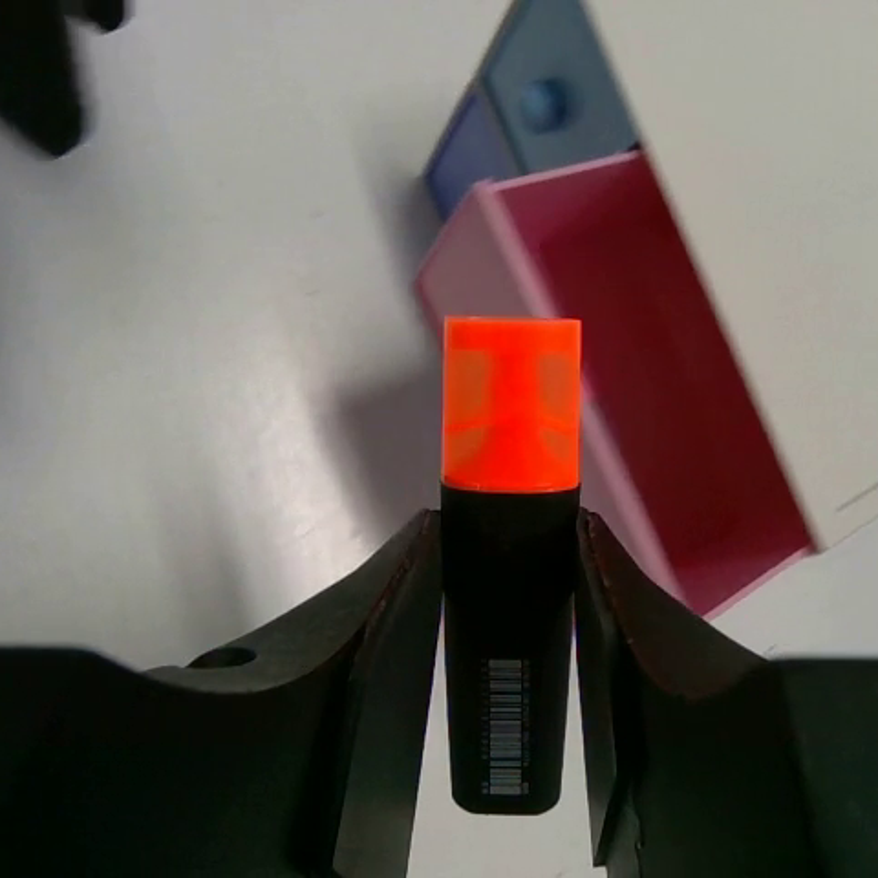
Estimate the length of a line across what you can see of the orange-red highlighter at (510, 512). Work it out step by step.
Actual size: about 9.8 cm
Opposite edges: (510, 321), (510, 814)
Size in pixels = 814 - 321 = 493 px
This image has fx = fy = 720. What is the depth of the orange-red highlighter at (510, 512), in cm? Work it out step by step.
Distance from the camera = focal length * actual size / size in pixels = 720 * 9.8 / 493 = 14.3 cm
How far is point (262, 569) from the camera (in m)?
0.308
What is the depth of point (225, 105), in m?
0.340
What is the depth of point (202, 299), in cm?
31.9
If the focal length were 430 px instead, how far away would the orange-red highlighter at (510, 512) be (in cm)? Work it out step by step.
Distance from the camera = focal length * actual size / size in pixels = 430 * 9.8 / 493 = 8.5 cm
